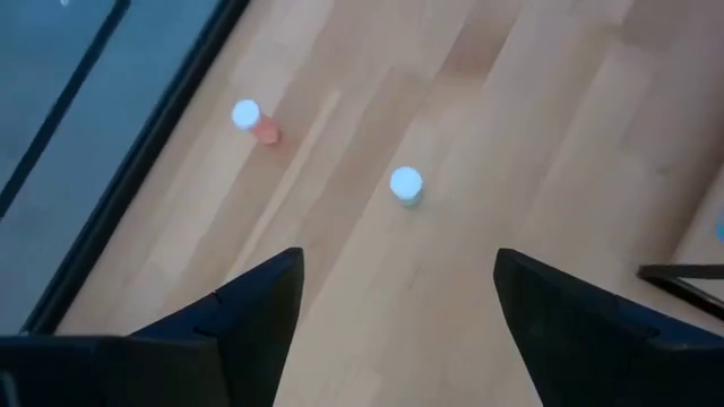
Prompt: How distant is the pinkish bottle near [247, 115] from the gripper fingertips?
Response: 276mm.

